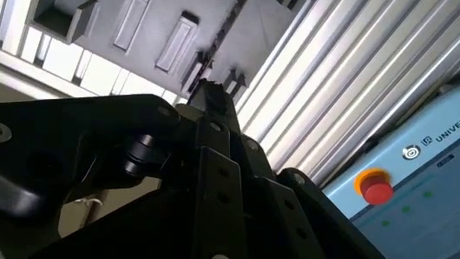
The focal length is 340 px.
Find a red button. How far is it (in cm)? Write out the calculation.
Location: (376, 189)
Edges: (363, 196), (389, 183)
Apparent span = √((389 - 363)² + (196 - 183)²) = 29 px
Actual span ≈ 2.8 cm
Distance = focal length × actual span / apparent span = 340 × 2.8 / 29 = 32.8 cm
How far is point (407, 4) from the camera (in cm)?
30.2
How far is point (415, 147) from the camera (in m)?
0.34
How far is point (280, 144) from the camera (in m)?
0.38
